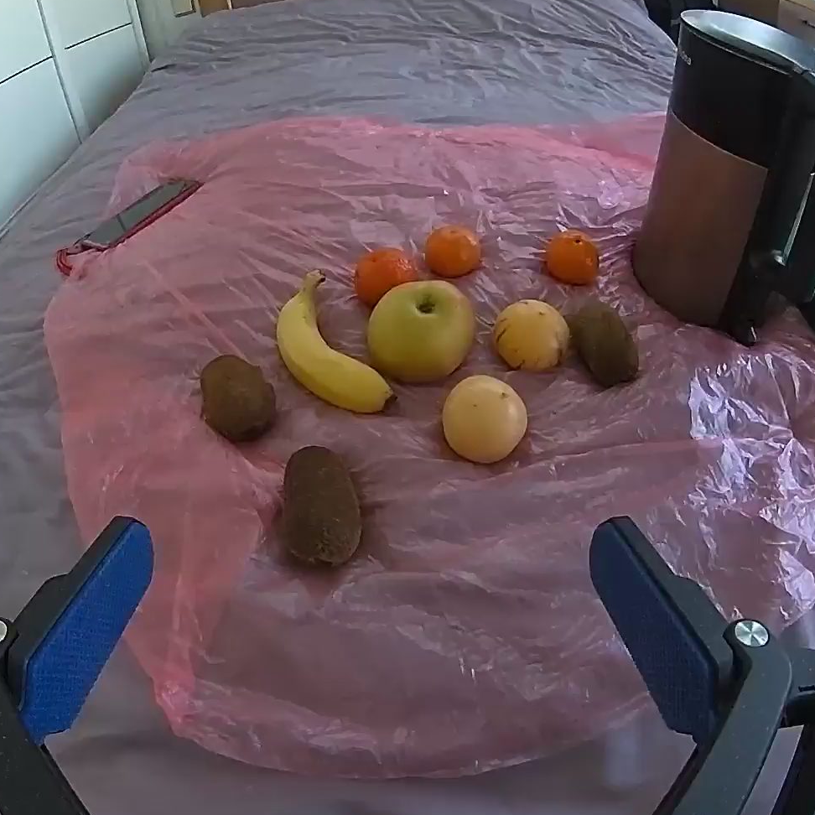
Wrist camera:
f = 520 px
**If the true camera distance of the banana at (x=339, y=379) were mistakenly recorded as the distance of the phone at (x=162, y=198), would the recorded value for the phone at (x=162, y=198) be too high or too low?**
too low

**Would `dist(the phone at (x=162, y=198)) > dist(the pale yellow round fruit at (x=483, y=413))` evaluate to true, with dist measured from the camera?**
yes

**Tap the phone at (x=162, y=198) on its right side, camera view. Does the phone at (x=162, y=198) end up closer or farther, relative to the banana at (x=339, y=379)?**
farther

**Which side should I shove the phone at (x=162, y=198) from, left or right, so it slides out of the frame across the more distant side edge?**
left

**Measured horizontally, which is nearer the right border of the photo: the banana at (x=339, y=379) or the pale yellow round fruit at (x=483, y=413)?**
the pale yellow round fruit

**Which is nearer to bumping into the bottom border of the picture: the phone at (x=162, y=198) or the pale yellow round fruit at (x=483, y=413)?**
the pale yellow round fruit

